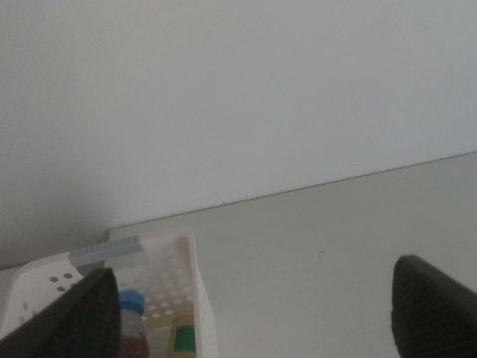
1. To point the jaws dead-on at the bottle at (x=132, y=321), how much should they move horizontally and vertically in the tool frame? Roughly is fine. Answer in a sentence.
Aligning the claw with the bottle at (x=132, y=321) in the gripper frame takes 12 cm left and 23 cm down.
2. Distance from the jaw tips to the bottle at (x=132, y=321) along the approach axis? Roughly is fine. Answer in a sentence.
For the fingertips to be even with the bottle at (x=132, y=321), the arm must advance 28 cm.
